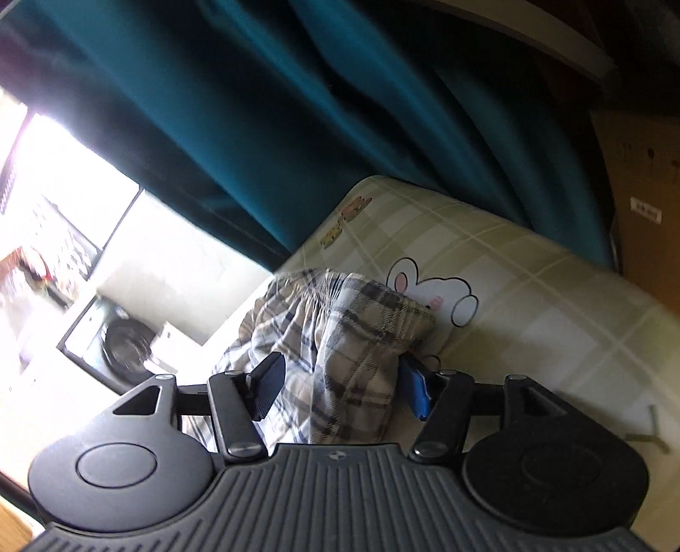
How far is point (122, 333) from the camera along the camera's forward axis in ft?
6.142

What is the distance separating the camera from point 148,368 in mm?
1595

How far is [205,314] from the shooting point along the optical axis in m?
2.022

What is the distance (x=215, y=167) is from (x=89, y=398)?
182.3 centimetres

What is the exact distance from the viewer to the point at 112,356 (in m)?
1.726

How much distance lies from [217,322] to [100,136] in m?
1.876

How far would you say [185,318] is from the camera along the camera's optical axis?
6.591 ft

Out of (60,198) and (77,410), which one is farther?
(60,198)

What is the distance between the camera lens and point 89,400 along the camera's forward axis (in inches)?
54.62

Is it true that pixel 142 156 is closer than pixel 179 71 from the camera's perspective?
No

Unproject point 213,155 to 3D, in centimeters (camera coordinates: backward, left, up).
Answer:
(-33.4, 13.5, 14.2)

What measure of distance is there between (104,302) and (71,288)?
1.247ft

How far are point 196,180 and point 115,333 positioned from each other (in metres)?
1.977

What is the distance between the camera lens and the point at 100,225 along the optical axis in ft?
5.795

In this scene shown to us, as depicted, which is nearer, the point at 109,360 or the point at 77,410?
the point at 77,410

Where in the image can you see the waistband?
(340, 293)

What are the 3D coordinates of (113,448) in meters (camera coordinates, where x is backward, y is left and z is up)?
(-0.048, 0.044, -0.034)

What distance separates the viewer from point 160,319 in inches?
78.10
